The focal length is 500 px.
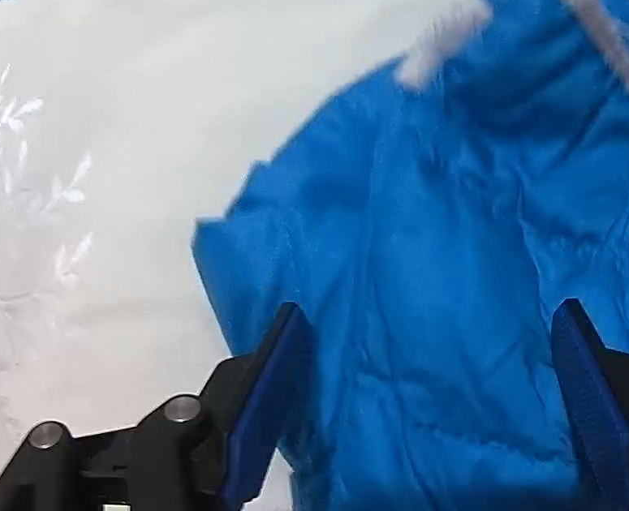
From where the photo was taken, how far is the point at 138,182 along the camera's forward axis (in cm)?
19.3

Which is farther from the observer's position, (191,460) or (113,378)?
(113,378)

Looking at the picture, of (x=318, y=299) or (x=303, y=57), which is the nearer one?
(x=318, y=299)

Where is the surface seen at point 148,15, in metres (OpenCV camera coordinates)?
(-0.085, -0.110, 0.212)

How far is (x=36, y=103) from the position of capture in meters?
0.205

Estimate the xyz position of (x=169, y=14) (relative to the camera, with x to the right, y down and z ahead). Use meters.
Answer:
(-0.075, -0.110, 0.213)

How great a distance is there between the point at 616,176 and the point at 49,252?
0.235m

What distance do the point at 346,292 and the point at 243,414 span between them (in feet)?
0.217

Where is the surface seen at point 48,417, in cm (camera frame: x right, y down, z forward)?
(-10.9, 6.7, 17.2)

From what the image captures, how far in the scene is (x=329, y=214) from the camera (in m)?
0.153

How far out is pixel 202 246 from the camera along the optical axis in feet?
0.507

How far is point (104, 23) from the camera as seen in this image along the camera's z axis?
0.698ft

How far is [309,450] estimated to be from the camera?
0.133 m

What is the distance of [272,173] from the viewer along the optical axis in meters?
0.163

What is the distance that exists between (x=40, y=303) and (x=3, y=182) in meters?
0.060

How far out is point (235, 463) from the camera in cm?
7.5

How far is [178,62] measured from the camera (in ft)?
0.675

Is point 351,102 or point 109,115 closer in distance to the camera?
point 351,102

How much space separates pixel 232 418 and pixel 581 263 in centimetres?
14.2

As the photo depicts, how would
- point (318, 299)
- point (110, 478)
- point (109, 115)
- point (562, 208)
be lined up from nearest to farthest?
1. point (110, 478)
2. point (318, 299)
3. point (562, 208)
4. point (109, 115)

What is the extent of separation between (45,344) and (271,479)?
0.332 ft

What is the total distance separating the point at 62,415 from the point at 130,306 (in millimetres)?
55

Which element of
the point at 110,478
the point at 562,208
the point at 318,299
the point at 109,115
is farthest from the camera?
the point at 109,115
